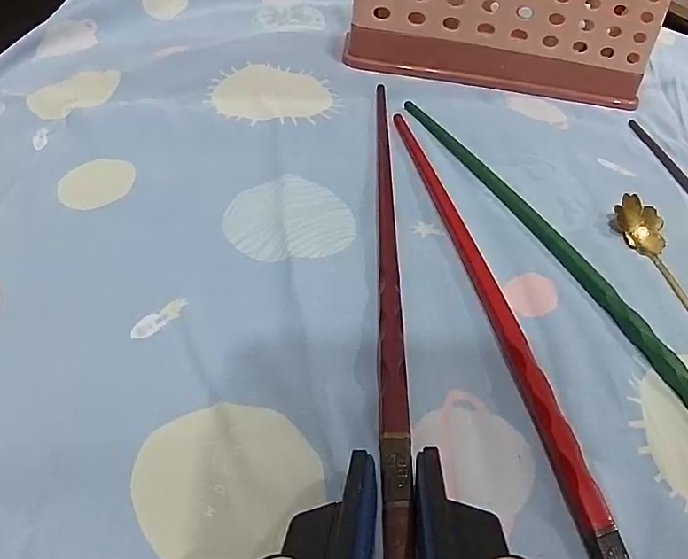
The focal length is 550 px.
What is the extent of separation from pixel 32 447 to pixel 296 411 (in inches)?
2.82

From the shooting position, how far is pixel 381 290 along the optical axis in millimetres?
169

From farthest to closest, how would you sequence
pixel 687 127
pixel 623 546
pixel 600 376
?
pixel 687 127, pixel 600 376, pixel 623 546

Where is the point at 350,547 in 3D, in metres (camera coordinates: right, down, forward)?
(0.000, 0.043, 0.080)

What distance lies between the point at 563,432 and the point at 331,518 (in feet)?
0.24

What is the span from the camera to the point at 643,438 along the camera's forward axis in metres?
0.13

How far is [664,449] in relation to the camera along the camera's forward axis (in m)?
0.13

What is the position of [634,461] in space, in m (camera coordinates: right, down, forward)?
(0.079, 0.049, 0.128)

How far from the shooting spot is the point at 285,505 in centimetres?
11.7

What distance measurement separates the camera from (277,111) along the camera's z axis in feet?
0.82

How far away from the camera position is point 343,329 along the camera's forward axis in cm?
15.8

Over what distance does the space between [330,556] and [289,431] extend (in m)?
0.06

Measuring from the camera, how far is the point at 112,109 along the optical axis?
0.796ft

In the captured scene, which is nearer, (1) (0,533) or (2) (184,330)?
(1) (0,533)

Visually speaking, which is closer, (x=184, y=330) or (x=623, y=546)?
(x=623, y=546)

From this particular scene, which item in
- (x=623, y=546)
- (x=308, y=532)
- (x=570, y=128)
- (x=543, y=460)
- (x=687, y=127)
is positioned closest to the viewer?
(x=308, y=532)

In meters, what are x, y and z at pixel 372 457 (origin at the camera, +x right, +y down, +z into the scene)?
(0.006, 0.042, 0.123)

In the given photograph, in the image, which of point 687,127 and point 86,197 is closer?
point 86,197

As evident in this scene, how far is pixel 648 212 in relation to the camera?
20.4 centimetres

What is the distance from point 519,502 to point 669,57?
427mm

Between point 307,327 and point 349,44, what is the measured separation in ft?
0.66

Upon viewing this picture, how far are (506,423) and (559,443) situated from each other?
0.02m

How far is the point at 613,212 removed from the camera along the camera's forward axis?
0.21 meters
